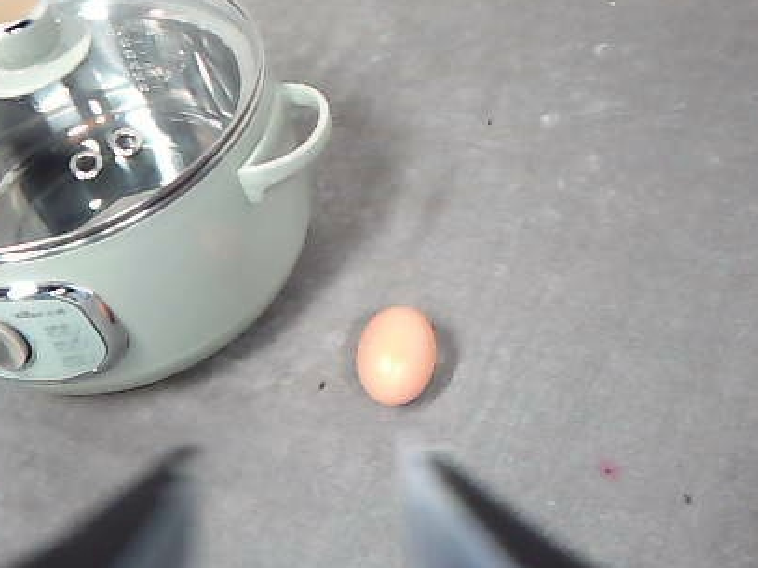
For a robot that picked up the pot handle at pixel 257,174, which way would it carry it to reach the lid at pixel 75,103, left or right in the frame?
left
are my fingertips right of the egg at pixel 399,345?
no
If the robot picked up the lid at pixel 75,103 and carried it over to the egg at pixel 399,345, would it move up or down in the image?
down
